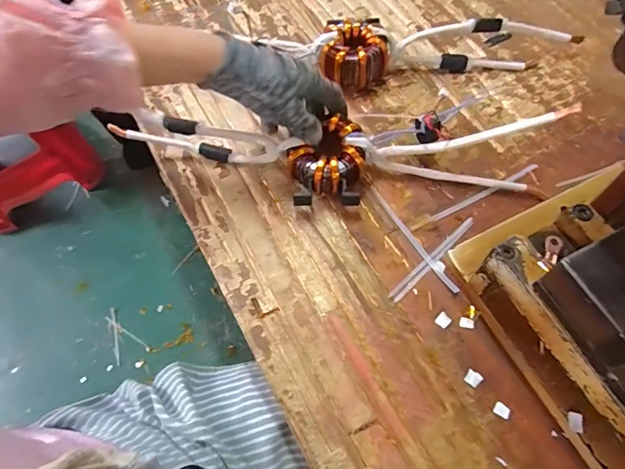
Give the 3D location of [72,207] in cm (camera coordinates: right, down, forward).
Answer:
(-69.5, -8.0, 123.4)

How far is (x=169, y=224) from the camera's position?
120.7 cm

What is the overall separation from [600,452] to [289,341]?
246 mm

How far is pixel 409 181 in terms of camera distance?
1.427ft

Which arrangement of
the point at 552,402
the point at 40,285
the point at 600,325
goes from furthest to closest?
the point at 40,285 > the point at 552,402 > the point at 600,325

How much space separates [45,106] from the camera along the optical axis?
0.984 ft

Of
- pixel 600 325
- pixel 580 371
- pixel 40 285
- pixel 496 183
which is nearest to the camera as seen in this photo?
pixel 600 325

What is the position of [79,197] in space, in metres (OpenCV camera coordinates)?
(-0.677, -0.107, 1.239)

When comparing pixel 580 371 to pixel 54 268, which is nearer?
pixel 580 371

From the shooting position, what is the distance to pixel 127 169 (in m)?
1.330

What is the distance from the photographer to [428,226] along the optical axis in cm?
40.9

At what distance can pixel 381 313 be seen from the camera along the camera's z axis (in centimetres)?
37.4

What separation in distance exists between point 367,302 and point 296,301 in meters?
0.064

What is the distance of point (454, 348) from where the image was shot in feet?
1.169

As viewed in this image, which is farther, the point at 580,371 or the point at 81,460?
the point at 580,371

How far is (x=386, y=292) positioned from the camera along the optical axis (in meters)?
0.383

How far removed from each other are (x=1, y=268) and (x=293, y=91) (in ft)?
3.835

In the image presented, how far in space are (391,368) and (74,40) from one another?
1.111 ft

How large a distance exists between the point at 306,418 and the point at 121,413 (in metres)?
0.231

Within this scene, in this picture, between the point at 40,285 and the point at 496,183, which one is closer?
the point at 496,183

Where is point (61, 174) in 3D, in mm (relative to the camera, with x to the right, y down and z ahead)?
(-678, -162, 1151)

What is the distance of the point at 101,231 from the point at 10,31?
105.1 cm

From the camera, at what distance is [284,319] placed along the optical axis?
0.374 meters
